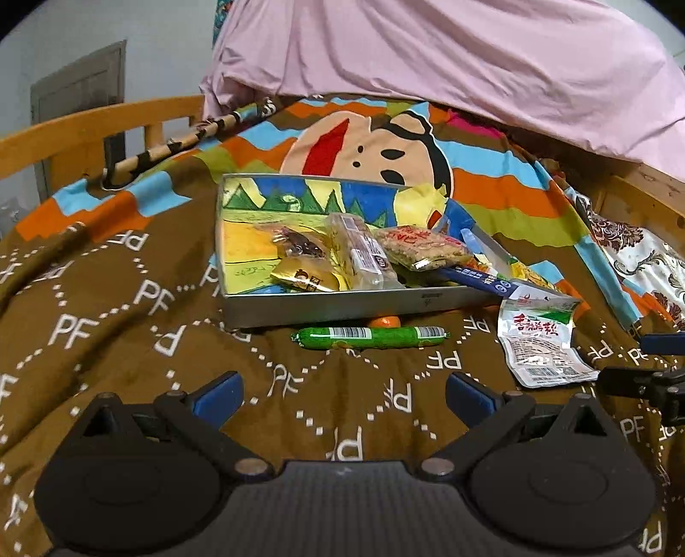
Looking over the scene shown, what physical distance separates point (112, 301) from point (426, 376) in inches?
10.07

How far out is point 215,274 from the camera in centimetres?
28.4

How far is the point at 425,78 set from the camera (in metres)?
0.65

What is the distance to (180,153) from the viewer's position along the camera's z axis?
0.47m

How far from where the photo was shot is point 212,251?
0.29m

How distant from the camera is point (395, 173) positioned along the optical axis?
54.3cm

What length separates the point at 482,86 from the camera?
60.2 centimetres

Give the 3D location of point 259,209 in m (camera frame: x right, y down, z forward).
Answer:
(-0.113, -0.116, 0.398)

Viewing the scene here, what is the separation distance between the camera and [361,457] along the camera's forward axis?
167 millimetres

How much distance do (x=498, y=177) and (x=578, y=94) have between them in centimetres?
36.2

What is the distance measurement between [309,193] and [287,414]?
0.34 metres

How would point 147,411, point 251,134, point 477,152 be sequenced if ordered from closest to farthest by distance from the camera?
point 147,411
point 251,134
point 477,152

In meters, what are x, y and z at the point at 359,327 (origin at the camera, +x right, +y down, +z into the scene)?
(0.014, 0.028, 0.297)

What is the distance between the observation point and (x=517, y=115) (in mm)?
594

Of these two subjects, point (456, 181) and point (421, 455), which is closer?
point (421, 455)

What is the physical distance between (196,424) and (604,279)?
541mm

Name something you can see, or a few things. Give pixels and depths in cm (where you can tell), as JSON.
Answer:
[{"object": "blue sachet", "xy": [479, 274], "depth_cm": 31.6}, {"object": "brown blanket", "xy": [107, 325], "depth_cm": 17.6}, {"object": "clear-wrapped bar", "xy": [362, 256]}, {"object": "gold packet", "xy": [304, 276], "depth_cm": 28.8}, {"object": "metal tray", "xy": [342, 302], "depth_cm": 26.2}, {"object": "green sausage stick", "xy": [370, 338], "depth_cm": 27.0}]

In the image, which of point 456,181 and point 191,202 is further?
point 456,181
